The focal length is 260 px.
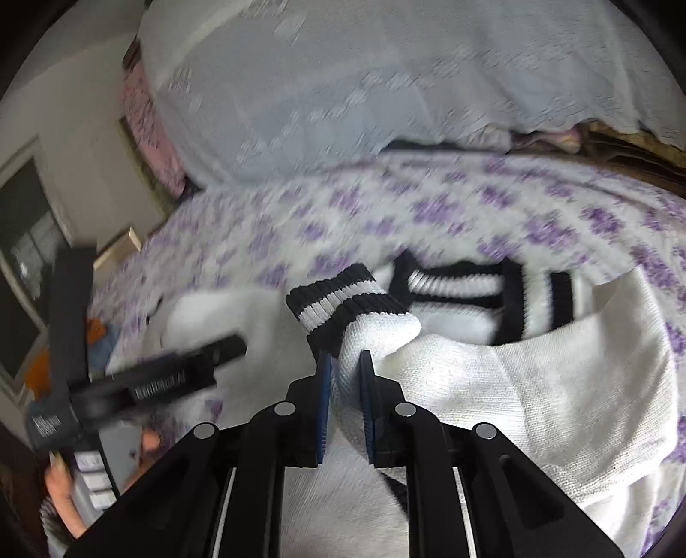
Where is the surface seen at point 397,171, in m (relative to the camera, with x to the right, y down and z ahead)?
(0.095, -0.221, 0.439)

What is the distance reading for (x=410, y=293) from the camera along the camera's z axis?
22.9 centimetres

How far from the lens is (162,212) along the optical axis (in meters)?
1.393

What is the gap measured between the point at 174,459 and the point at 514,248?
1.043ft

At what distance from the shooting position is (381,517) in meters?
0.107

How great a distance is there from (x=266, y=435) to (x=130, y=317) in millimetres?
541

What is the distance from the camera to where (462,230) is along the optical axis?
0.296 m

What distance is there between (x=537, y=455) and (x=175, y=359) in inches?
8.06

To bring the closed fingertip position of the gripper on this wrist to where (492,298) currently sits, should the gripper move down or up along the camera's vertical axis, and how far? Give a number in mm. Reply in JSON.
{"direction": "up", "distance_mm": 31}

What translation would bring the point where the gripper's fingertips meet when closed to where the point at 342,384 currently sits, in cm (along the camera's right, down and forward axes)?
(-0.3, 0.7, -1.0)

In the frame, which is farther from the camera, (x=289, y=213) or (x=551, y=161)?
(x=289, y=213)

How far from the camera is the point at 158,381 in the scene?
3.86 inches

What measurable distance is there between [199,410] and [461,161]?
495 millimetres

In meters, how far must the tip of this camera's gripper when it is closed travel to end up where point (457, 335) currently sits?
0.109

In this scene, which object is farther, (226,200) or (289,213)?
(226,200)

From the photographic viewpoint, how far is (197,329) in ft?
0.936

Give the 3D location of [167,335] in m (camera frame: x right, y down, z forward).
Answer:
(-0.218, 0.052, 0.268)

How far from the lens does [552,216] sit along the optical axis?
0.788 ft

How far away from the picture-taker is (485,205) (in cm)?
30.1

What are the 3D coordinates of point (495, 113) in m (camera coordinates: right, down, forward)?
(0.292, -0.348, 0.362)

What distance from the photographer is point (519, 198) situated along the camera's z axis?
0.907ft

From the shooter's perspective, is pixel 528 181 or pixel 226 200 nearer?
pixel 528 181

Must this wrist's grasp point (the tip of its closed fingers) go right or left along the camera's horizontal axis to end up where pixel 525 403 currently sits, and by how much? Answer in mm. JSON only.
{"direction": "right", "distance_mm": 109}

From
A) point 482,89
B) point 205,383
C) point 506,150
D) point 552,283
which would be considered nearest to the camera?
point 205,383

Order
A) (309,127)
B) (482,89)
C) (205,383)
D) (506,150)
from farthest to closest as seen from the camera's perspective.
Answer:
1. (309,127)
2. (506,150)
3. (482,89)
4. (205,383)

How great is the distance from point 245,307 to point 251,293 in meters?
0.021

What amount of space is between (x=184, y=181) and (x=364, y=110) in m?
1.124
